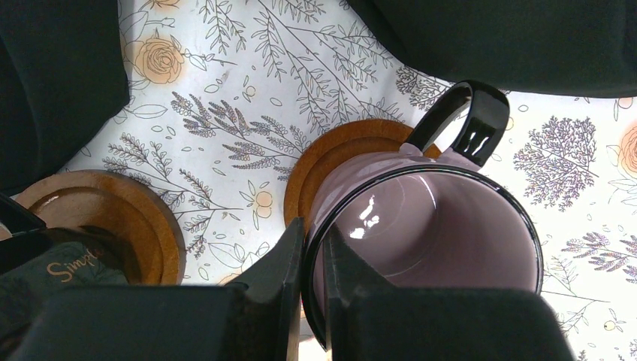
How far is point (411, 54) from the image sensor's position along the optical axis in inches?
6.86

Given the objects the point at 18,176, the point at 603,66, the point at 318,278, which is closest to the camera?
the point at 318,278

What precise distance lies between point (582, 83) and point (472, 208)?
11.3 cm

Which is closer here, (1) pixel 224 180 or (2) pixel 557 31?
(2) pixel 557 31

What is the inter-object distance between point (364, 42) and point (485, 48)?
68 mm

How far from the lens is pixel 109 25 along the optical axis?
165mm

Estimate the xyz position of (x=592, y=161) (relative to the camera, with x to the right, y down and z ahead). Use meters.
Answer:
(0.181, -0.015, 0.213)

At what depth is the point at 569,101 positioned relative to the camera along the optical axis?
8.10 inches

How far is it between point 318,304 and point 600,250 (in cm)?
22.5

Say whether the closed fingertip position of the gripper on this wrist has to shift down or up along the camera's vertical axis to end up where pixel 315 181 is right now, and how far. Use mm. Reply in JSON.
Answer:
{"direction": "up", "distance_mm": 20}

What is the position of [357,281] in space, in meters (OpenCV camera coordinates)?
(0.009, 0.024, 0.078)

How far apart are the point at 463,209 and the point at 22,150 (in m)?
0.237

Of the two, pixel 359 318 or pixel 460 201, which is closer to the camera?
pixel 359 318

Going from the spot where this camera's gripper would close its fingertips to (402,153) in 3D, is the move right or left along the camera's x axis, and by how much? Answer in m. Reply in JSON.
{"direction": "right", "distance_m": 0.037}

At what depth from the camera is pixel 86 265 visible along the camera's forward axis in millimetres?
151

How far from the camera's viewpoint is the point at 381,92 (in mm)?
200

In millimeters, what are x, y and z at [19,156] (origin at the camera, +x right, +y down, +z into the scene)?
(-172, -16, 183)

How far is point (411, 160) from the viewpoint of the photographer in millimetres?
116

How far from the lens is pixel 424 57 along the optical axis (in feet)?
0.565

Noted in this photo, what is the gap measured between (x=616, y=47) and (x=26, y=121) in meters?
0.306

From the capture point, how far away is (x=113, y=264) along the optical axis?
170mm

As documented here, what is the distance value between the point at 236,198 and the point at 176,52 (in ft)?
0.310

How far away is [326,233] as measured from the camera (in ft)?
0.373

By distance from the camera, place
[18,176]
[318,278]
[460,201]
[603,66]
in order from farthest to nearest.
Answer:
1. [18,176]
2. [603,66]
3. [460,201]
4. [318,278]

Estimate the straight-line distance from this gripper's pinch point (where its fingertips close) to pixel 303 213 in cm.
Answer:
5.0

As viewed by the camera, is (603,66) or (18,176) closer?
(603,66)

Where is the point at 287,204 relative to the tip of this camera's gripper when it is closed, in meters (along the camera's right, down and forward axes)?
(-0.018, -0.006, 0.050)
